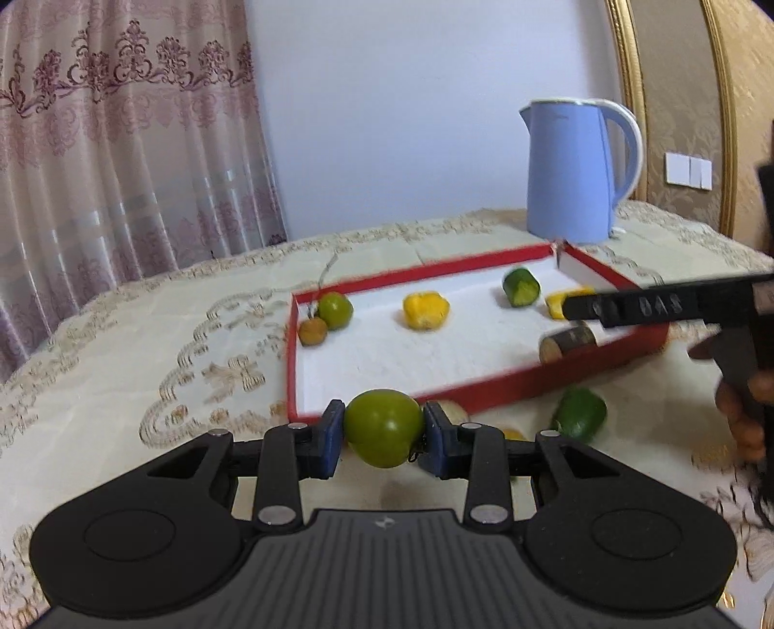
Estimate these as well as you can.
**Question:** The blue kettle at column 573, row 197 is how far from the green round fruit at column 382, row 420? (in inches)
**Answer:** about 20.0 inches

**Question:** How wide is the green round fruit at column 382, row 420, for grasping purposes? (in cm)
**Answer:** about 2.9 centimeters

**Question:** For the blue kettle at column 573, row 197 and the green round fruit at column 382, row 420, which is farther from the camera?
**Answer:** the blue kettle

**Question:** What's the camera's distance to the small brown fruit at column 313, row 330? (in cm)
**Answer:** about 31.8 centimeters

